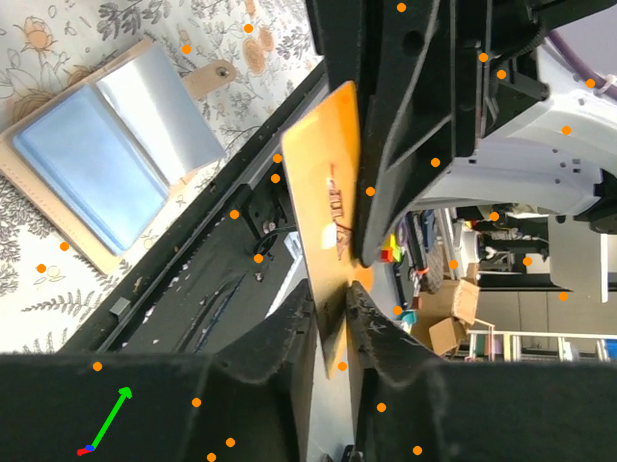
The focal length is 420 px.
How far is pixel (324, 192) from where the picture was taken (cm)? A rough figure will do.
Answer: roughly 12 cm
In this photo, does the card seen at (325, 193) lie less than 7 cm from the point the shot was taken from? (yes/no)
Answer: no
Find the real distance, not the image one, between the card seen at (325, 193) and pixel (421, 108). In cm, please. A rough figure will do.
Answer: roughly 8 cm
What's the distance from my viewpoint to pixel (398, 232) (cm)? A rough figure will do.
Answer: roughly 84 cm
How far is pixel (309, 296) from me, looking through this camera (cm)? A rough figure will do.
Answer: roughly 12 cm
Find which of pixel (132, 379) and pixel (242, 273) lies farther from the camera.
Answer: pixel (242, 273)
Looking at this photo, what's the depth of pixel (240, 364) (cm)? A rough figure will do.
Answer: roughly 7 cm
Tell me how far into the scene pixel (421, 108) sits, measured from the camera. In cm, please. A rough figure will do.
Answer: roughly 17 cm
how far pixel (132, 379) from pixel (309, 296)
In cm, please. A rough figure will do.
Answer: roughly 9 cm
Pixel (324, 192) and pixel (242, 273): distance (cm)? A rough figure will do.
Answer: roughly 31 cm
